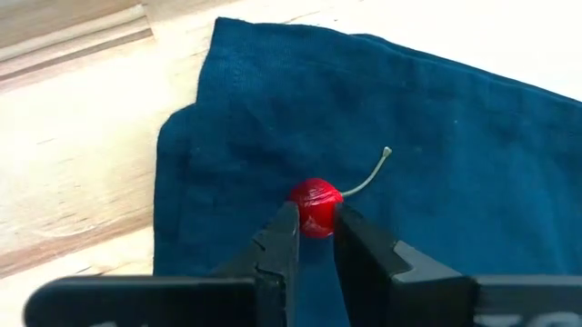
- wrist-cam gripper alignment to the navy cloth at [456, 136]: right by 2.4 inches, then up by 0.9 inches
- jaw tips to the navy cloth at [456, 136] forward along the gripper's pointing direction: 1.1 inches
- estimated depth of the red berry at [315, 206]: 4.3 inches
